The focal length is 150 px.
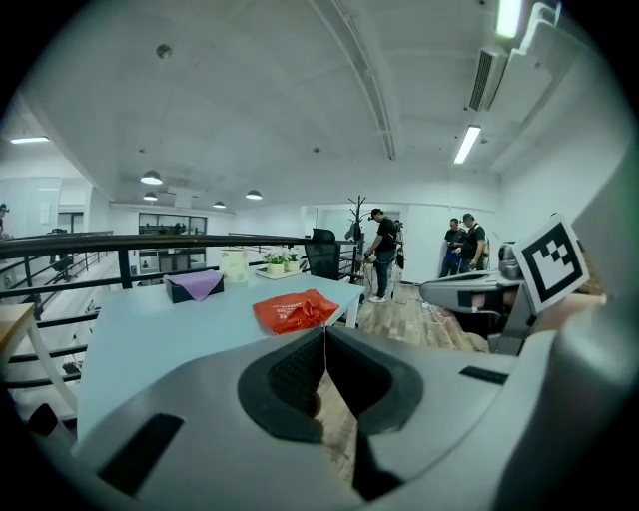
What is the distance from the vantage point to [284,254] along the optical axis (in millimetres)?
1006

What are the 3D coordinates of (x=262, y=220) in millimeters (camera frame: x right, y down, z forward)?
(-2236, -1261, 5412)

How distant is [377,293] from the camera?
8.588 ft

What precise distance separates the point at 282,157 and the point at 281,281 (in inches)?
181.51

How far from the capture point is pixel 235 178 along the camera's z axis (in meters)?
4.840

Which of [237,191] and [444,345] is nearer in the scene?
[444,345]

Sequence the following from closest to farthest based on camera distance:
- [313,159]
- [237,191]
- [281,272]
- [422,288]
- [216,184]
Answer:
[422,288] < [281,272] < [313,159] < [216,184] < [237,191]

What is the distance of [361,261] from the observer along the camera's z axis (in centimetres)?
239.9

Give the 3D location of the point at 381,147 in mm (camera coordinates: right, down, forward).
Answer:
(1528, -2685, 3195)

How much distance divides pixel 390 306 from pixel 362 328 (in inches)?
36.57

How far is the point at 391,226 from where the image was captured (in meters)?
2.396

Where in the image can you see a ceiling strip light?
[468, 143]

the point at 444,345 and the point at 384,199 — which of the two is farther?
the point at 384,199

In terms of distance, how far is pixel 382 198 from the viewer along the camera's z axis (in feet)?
12.186

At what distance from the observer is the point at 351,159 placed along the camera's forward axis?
3.956m

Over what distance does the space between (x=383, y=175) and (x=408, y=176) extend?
0.662m

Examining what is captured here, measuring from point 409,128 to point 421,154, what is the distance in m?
1.107

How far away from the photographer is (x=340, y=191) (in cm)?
417.0
